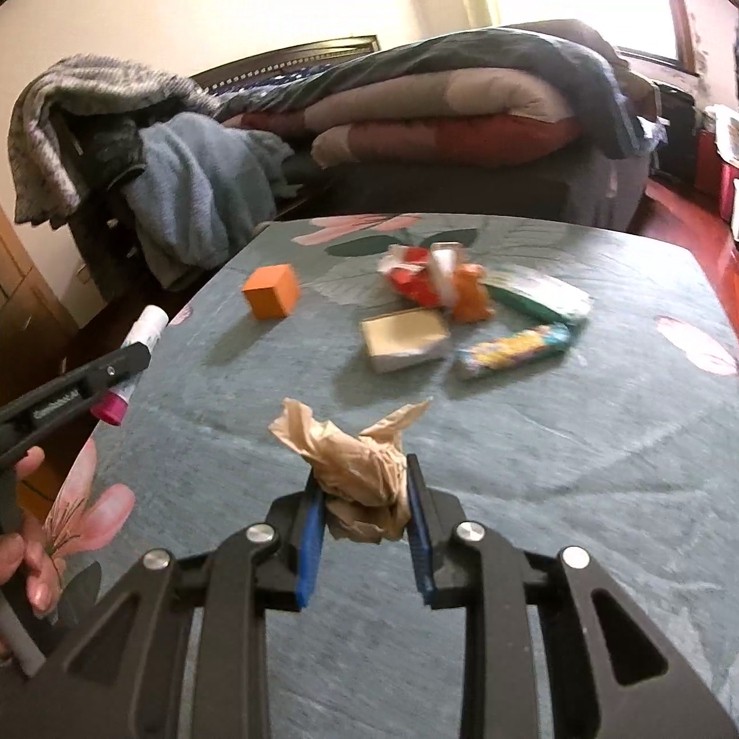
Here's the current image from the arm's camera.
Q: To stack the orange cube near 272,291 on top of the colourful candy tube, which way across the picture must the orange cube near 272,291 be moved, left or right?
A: Right
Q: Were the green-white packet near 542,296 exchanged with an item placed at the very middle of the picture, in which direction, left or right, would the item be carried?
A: Right
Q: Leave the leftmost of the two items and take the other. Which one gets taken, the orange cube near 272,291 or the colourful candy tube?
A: The colourful candy tube
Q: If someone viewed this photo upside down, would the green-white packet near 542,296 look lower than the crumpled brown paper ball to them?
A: Yes
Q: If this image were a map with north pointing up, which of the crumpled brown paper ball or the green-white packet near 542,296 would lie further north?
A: The green-white packet
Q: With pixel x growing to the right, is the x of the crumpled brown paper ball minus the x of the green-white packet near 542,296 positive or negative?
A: Negative
